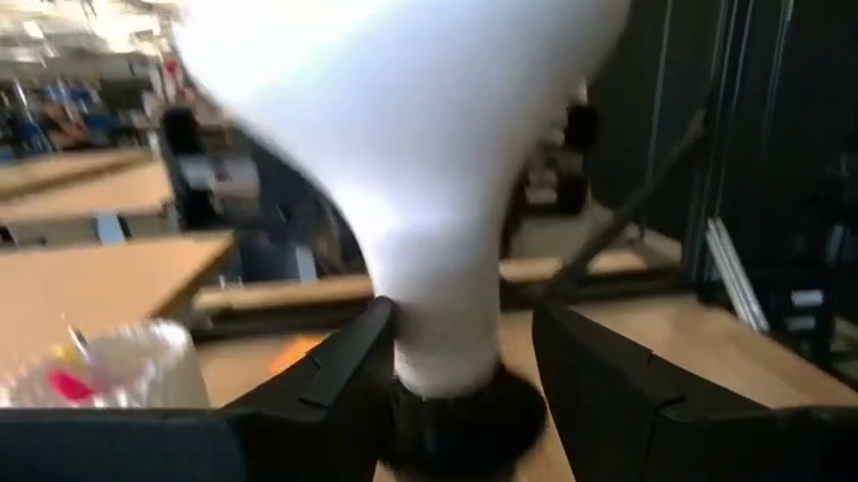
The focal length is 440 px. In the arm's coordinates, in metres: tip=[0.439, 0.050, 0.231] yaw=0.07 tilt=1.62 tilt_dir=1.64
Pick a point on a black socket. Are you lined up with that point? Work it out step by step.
Black socket: pixel (463, 414)
Going straight down, the gripper lands at: (472, 321)
Offset right in the picture ≈ -0.004 m
Offset up in the picture ≈ 0.001 m
Picture right, in the arm's axes = (cos(yaw), sin(yaw)) = (cos(0.07), sin(0.07)) = (0.998, 0.070)
Picture up, in the arm's axes = (-sin(yaw), cos(yaw)) = (-0.070, 0.998)
Move = offset right × picture right + offset up × picture up = -0.004 × (0.998, 0.070) + 0.001 × (-0.070, 0.998) = (-0.004, 0.001) m
New position = tip + move = (0.439, 0.050) + (-0.004, 0.001) = (0.435, 0.051) m
Length of the move = √((-0.004)² + 0.001²) = 0.004 m
Lined up (within 0.02 m)? 0.004 < 0.02, so yes
